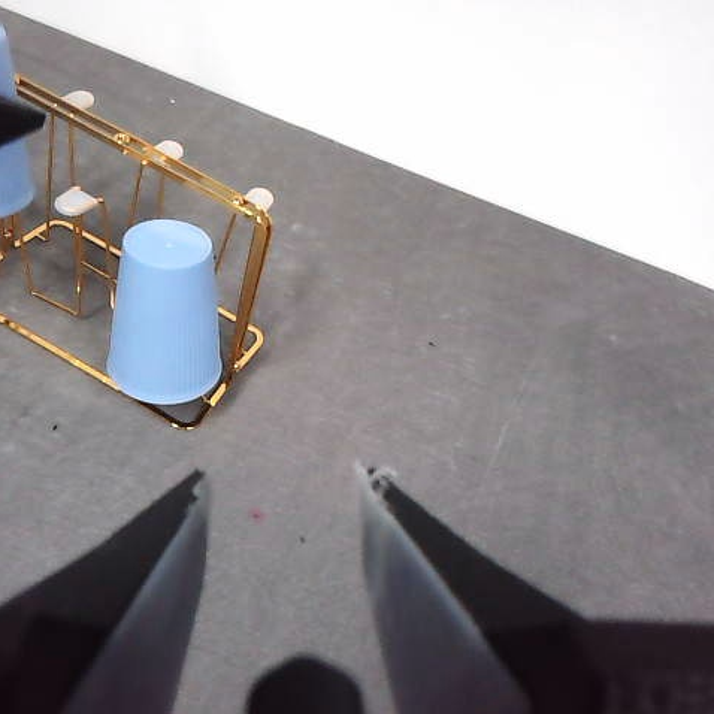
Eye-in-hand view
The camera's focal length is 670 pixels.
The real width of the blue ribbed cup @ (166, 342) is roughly 66 mm.
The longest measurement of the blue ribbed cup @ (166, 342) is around 126 mm.
